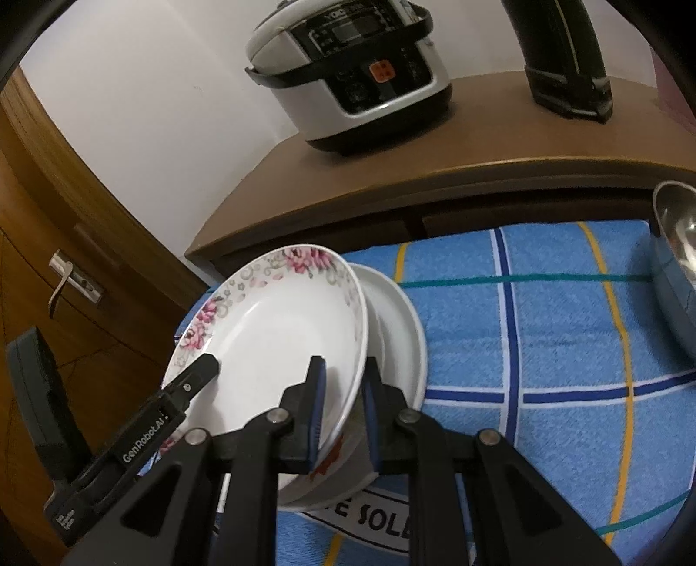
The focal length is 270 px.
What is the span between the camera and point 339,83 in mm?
194

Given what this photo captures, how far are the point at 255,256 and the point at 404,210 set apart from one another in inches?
8.51

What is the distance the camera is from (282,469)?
65 millimetres

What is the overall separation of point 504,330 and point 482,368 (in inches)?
1.08

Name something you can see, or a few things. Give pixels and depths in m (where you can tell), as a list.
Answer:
- steel bowl (679,253)
- plain white plate (400,322): 0.173 m

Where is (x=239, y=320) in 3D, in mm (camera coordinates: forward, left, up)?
(205, 81, -18)

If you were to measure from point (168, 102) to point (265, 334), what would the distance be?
0.514m

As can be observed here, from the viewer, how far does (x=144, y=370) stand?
0.479m

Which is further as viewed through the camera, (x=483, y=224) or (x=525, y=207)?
(x=483, y=224)

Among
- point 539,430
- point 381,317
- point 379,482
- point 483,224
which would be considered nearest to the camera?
point 539,430

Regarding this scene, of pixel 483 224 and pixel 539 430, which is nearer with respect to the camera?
pixel 539 430

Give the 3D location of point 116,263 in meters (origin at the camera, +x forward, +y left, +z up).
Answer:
(0.326, 0.372, 0.058)

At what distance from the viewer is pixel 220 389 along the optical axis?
174mm

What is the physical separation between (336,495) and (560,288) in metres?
0.181

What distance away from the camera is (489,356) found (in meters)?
0.132

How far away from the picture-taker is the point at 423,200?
20.9 cm

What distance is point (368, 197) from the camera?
0.734 feet

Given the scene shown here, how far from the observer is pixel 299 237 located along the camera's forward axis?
297mm
